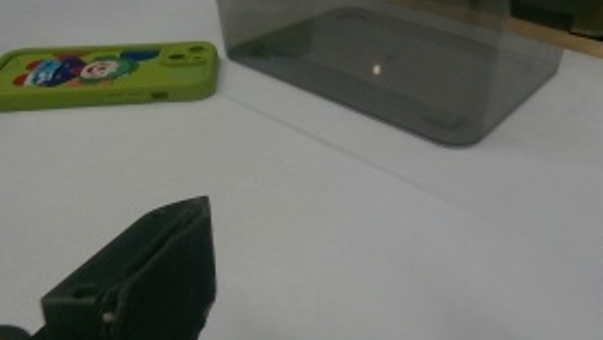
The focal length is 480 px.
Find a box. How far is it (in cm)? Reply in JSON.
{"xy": [364, 18], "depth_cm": 27.3}
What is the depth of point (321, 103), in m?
0.322
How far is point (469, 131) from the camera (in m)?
0.276
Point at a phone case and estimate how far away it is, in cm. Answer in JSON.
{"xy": [125, 73], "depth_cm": 32.8}
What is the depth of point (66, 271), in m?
0.204
